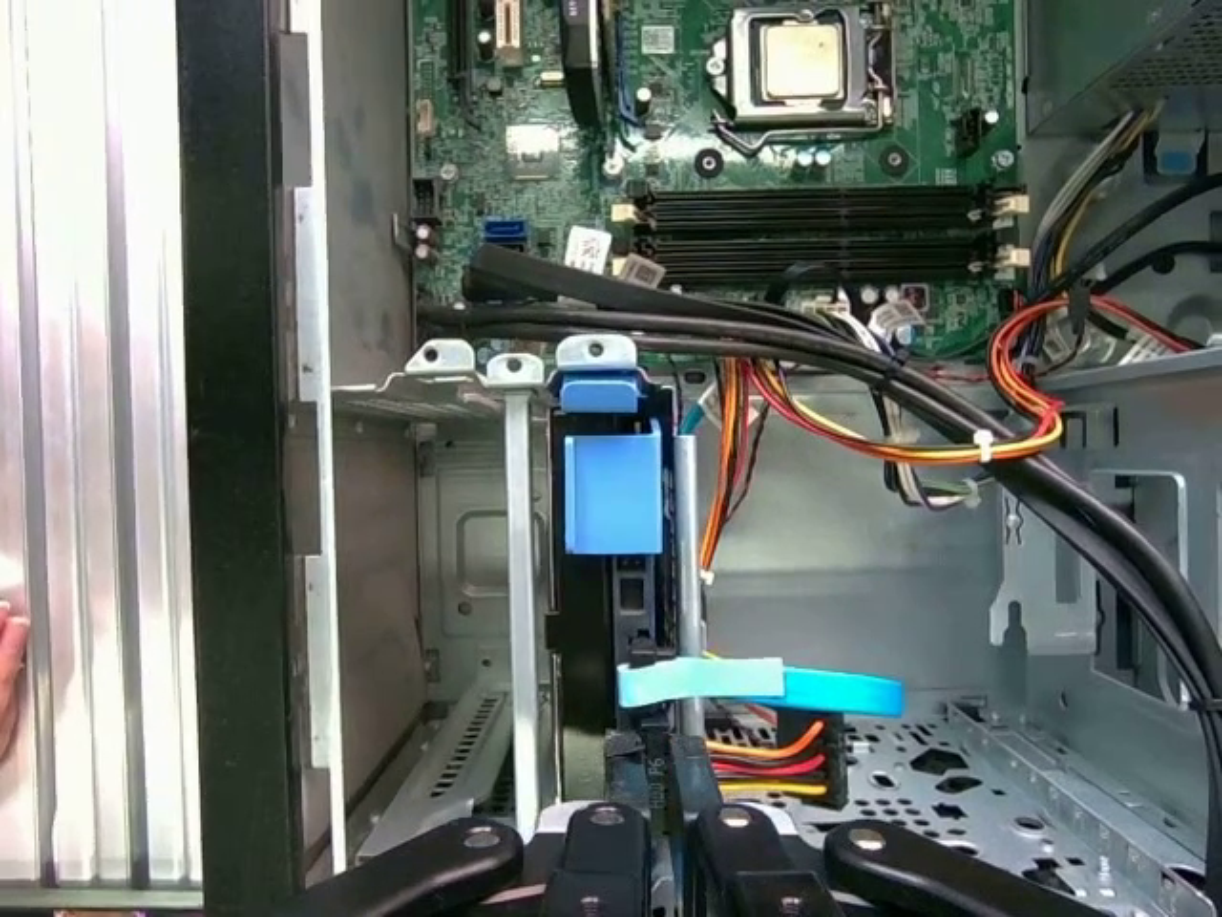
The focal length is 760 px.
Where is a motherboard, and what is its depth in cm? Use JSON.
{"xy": [722, 144], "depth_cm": 30.3}
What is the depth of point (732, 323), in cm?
23.7
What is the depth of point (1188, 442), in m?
0.216
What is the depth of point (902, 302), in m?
0.289
